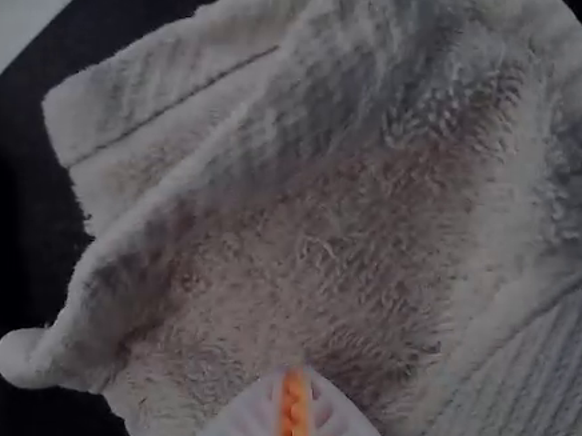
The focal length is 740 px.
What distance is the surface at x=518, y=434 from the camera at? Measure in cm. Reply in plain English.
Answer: Looks like 11.5 cm.
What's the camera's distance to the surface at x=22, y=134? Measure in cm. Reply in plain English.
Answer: Approximately 34.0 cm.
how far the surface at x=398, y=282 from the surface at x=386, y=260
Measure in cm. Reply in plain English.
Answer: It's about 0.4 cm.
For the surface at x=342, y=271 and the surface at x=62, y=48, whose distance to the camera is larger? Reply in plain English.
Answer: It's the surface at x=62, y=48.
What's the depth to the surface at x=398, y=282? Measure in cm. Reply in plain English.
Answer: The camera is 13.2 cm from the surface at x=398, y=282.
